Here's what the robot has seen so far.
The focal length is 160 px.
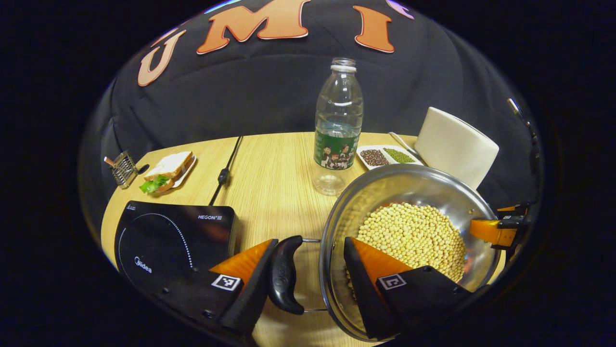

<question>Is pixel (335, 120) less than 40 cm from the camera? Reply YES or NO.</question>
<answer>YES</answer>
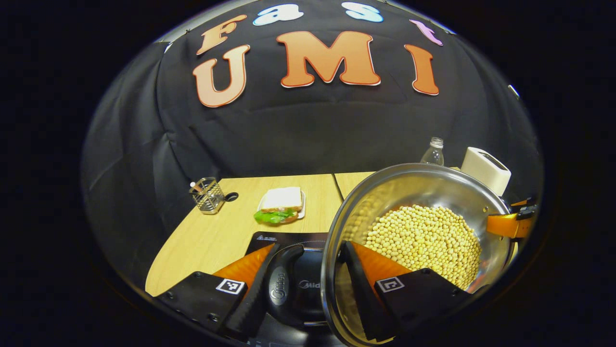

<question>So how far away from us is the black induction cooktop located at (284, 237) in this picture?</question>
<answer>It's roughly 28.7 cm from the lens.</answer>
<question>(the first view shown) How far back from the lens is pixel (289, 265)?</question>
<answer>Pixel (289, 265) sits about 10.1 cm away.</answer>
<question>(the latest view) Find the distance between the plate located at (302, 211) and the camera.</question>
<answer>Depth: 40.2 cm.</answer>
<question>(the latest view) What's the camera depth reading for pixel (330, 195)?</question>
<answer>Pixel (330, 195) sits about 46.9 cm away.</answer>
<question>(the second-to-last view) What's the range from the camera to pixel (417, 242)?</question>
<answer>Estimated at 15.0 cm.</answer>
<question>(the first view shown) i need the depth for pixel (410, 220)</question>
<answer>Looks like 18.1 cm.</answer>
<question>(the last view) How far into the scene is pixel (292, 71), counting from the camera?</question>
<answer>Depth: 41.4 cm.</answer>
